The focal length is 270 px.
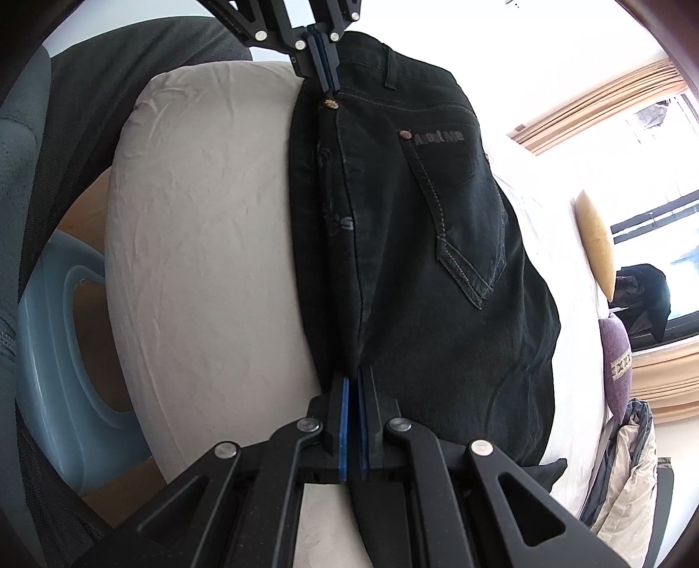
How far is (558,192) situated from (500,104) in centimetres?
124.7

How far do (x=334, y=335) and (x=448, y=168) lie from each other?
5.71 inches

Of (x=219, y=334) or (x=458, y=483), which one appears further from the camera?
(x=219, y=334)

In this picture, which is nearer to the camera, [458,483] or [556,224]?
[458,483]

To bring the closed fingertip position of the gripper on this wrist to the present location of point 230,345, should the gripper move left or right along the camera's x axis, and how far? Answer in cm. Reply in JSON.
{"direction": "left", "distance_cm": 5.9}

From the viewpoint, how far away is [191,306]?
0.114m

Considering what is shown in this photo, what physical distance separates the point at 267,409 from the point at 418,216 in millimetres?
148

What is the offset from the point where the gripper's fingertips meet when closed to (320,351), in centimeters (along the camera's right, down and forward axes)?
(-1.7, -1.1, 0.9)

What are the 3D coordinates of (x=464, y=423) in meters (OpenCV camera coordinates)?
(0.075, 0.080, 0.155)

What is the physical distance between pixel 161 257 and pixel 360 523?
0.636ft

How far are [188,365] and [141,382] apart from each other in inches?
1.13

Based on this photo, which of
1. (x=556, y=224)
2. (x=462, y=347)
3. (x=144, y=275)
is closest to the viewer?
(x=144, y=275)

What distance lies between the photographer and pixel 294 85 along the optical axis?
16.7 cm

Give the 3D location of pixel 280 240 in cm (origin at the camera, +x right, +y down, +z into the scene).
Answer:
(-3.8, -3.4, 14.3)

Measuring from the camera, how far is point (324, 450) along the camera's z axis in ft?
0.236

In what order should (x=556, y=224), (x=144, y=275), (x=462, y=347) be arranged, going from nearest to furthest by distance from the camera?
1. (x=144, y=275)
2. (x=462, y=347)
3. (x=556, y=224)

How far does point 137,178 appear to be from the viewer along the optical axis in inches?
4.15

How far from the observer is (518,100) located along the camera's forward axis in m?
1.176

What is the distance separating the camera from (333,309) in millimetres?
138

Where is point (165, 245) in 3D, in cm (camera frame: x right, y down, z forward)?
(-9.2, -2.8, 11.1)

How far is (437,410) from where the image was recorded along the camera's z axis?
0.152 m

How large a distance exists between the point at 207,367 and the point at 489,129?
50.5 centimetres

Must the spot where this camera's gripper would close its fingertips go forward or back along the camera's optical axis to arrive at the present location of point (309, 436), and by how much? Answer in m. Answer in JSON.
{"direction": "back", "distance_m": 0.056}

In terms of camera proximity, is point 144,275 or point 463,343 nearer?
point 144,275

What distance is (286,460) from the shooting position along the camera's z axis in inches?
2.42

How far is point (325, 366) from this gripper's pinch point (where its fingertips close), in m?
0.017

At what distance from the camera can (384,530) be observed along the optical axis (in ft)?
0.418
